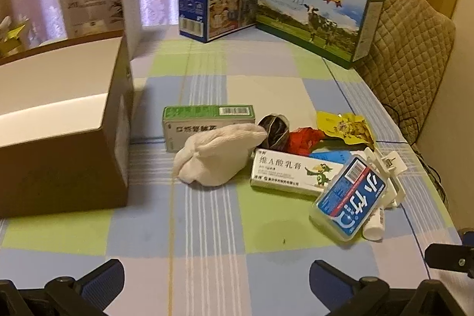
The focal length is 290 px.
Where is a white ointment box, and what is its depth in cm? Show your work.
Pixel: (288, 176)
Edges: (292, 193), (299, 155)
Size in the image = sqrt((299 - 292)**2 + (193 - 155)**2) = 39 px
Real size ~ 4.3 cm
Distance = focal length * real size / size in the image = 290 * 4.3 / 39 = 32.0 cm
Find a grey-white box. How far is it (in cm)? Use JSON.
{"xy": [98, 7], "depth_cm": 41.2}
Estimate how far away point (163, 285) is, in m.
0.26
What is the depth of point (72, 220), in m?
0.29
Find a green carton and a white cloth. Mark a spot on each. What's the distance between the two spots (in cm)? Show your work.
Green carton: at (208, 122), depth ~ 33.5 cm
White cloth: at (217, 158), depth ~ 30.2 cm
Gap across the image ~ 4.9 cm
Depth gap = 33.5 - 30.2 = 3.3 cm
Straight-line distance = sqrt(gap across the image**2 + depth gap**2) = sqrt(4.9**2 + 3.3**2) = 5.9 cm
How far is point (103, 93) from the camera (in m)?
0.44
